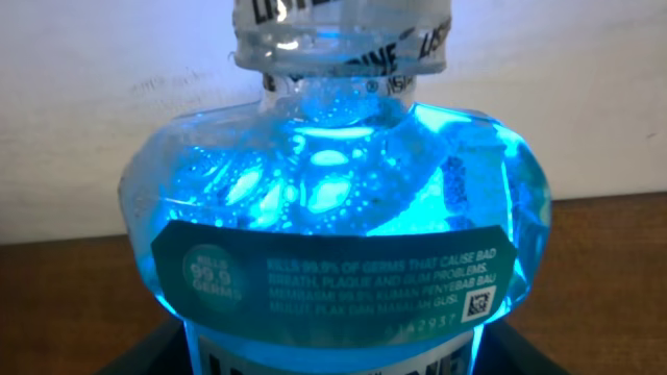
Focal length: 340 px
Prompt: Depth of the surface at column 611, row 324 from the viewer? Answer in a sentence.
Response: The surface at column 611, row 324 lies at roughly 184 mm from the camera.

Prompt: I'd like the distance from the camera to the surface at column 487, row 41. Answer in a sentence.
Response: The distance from the camera to the surface at column 487, row 41 is 162 mm.

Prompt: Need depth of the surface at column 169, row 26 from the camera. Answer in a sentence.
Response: The depth of the surface at column 169, row 26 is 168 mm.

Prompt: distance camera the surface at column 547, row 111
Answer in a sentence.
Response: From where the picture was taken, the surface at column 547, row 111 is about 191 mm away.

